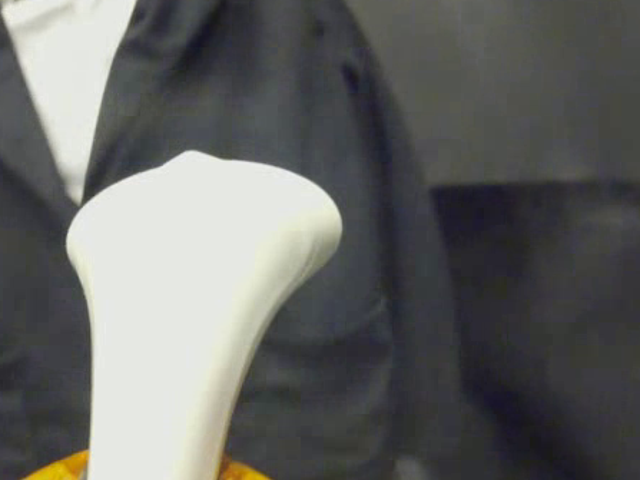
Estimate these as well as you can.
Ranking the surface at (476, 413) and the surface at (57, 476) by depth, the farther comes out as the surface at (476, 413).
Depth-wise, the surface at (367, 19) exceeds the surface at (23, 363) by 11.9 inches.
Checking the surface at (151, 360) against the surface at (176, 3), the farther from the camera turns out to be the surface at (176, 3).
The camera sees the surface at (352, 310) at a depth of 12.7 inches.
